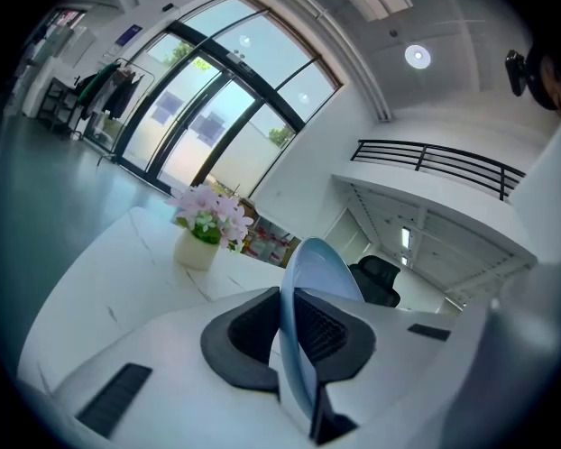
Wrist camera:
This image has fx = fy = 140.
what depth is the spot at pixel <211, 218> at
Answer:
25.1 centimetres
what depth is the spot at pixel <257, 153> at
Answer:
241.2 centimetres
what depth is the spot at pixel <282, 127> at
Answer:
239.5 centimetres
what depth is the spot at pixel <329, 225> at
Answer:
361.6 centimetres
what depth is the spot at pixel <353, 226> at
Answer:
423.2 centimetres
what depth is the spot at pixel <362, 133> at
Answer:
281.9 centimetres
